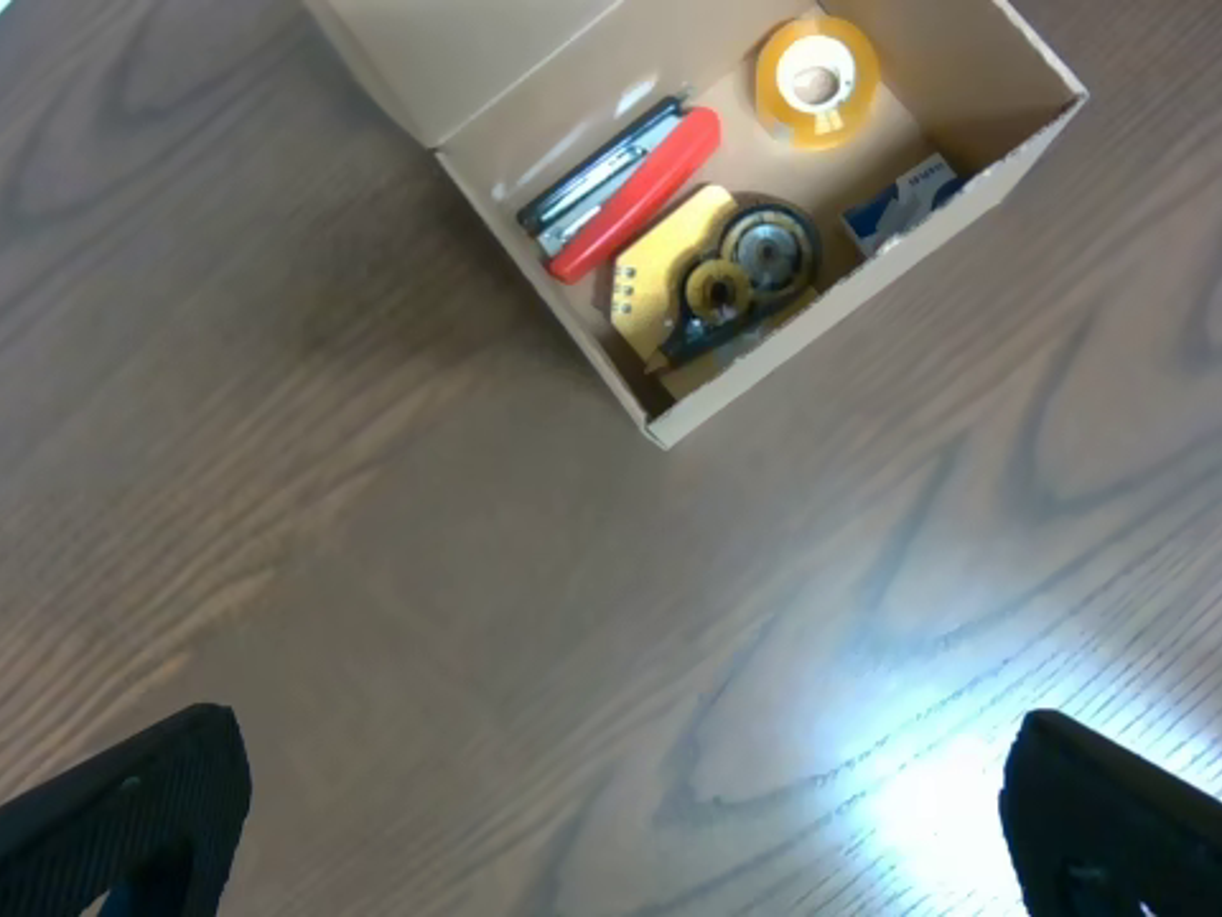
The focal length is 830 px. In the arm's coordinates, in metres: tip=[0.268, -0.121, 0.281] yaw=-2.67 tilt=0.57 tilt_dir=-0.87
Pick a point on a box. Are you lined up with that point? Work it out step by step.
Box: at (512, 80)
Where the gripper would land: (703, 598)
Gap right in the image ≈ -0.066 m
Gap up in the image ≈ 0.196 m
Image right, in the arm's axes = (cos(yaw), sin(yaw)) = (cos(-2.67), sin(-2.67)) = (-0.891, -0.454)
Image up, in the arm's axes = (-sin(yaw), cos(yaw)) = (0.454, -0.891)
Move = gap right × image right + gap up × image up = -0.066 × (-0.891, -0.454) + 0.196 × (0.454, -0.891) = (0.148, -0.145) m
Target = tip + move = (0.268, -0.121) + (0.148, -0.145) = (0.416, -0.266) m
Distance to move = √(0.148² + (-0.145)²) = 0.207 m
Lined up (within 0.02 m)? 0.207 ≥ 0.02, so no
